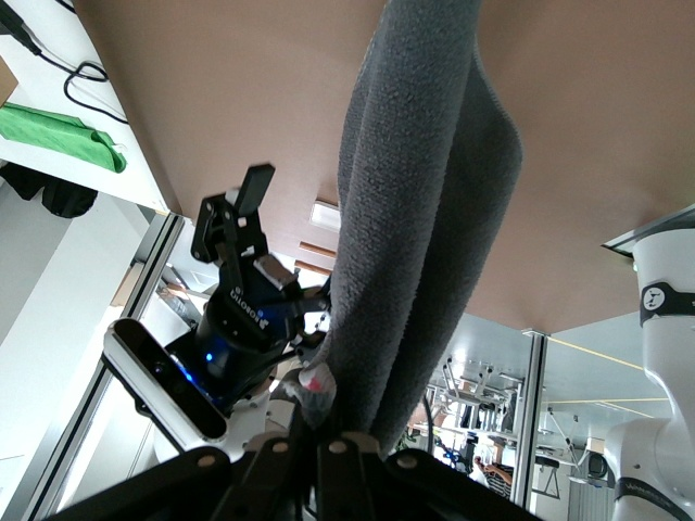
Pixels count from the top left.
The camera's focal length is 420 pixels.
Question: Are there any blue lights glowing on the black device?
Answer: Yes, small blue lights

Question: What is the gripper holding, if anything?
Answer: A gray fuzzy cloth

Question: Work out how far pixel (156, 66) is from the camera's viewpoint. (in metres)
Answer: About 0.644 m.

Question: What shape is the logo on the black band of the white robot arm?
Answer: Round

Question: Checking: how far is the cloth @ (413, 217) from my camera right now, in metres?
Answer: Estimated at 0.138 m.

